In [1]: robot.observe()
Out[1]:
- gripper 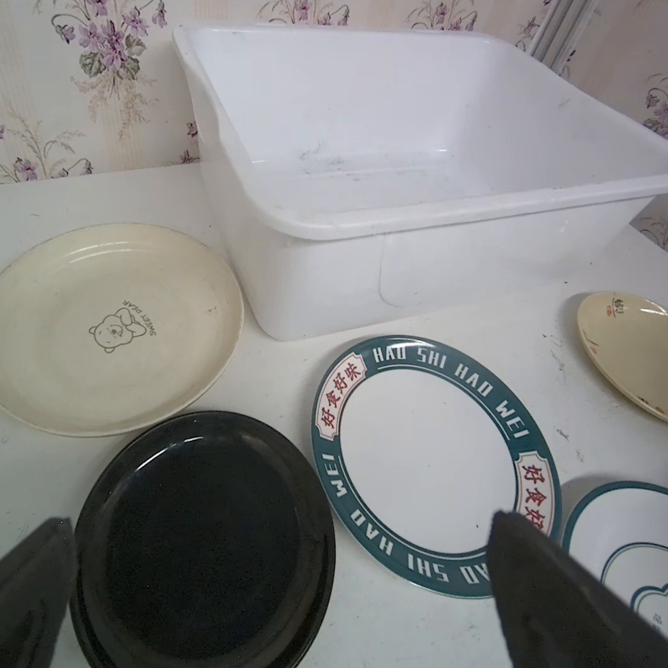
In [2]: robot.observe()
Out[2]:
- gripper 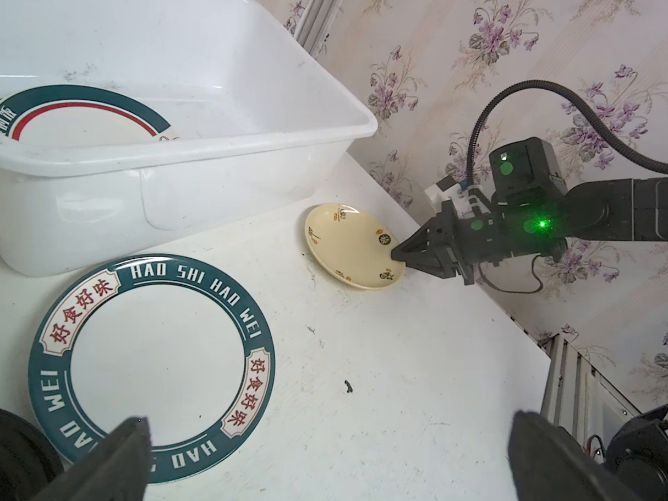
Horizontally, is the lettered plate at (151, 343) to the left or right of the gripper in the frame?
left

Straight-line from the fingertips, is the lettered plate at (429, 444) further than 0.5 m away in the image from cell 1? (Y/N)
N.

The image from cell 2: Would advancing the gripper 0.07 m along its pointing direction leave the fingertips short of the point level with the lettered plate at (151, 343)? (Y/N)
Y.

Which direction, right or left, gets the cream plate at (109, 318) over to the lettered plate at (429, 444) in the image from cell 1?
right

